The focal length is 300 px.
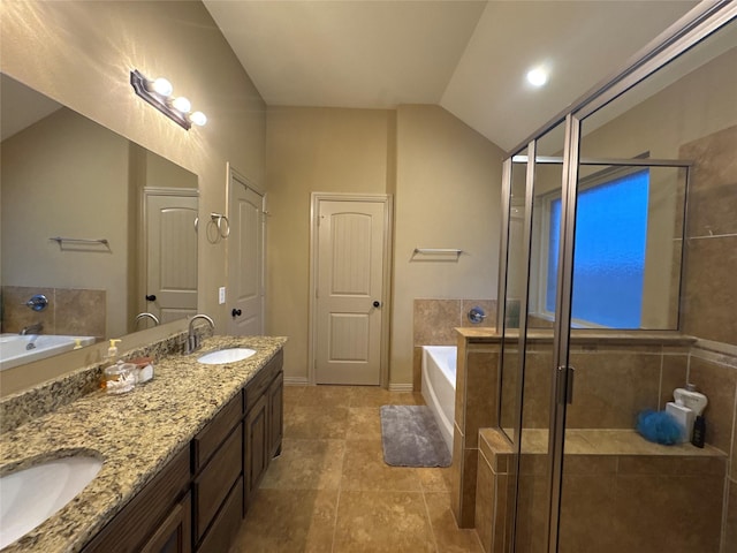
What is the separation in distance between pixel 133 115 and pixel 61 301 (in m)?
0.91

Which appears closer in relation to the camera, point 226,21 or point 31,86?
point 31,86

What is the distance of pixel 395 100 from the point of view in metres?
3.12

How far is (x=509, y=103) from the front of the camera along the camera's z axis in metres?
2.53

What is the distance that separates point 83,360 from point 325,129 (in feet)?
9.62

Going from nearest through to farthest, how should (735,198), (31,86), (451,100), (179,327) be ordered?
1. (31,86)
2. (735,198)
3. (179,327)
4. (451,100)

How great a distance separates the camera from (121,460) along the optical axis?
79 cm

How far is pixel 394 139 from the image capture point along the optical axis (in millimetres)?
3297

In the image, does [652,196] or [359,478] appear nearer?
[652,196]

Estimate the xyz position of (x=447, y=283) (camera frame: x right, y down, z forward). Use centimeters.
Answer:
(86, 8, 327)

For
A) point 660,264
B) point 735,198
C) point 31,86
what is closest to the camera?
point 31,86

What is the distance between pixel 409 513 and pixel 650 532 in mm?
1105

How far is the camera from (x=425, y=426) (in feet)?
8.46

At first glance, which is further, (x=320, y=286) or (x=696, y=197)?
(x=320, y=286)

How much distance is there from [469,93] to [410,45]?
75 centimetres

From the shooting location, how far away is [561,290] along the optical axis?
46.0 inches

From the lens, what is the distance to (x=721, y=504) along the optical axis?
1.23 metres

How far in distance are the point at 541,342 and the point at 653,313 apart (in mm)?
718

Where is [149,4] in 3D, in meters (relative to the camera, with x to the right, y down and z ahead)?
(-1.10, -1.37, 1.51)

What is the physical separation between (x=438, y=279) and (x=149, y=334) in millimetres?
2564

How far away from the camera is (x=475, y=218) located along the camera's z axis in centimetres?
326

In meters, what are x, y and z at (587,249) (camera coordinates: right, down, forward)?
(0.98, -0.12, 1.34)

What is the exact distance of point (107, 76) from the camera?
4.23 ft
